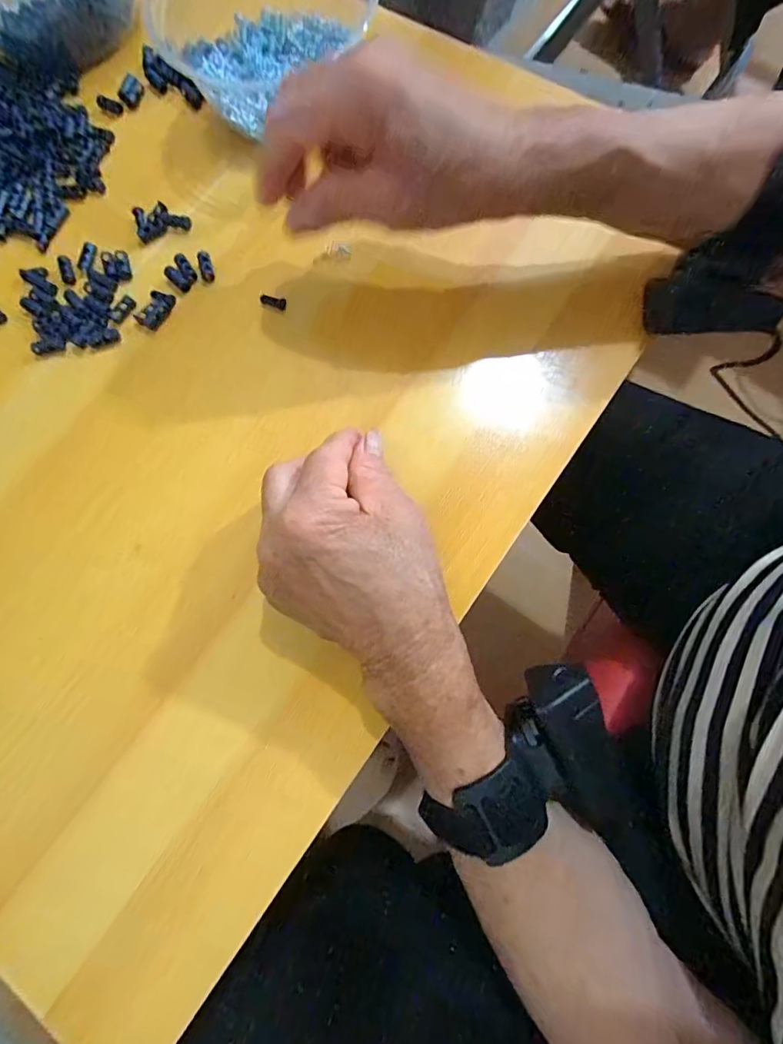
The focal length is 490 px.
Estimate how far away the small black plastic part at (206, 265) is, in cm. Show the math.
Edges: (201, 251), (210, 283)
True size ≈ 2.2 cm
Size in pixels = √((210 - 201)² + (283 - 251)²) = 33 px
Distance = focal length · true size / size in pixels = 490 · 2.2 / 33 = 32.7 cm
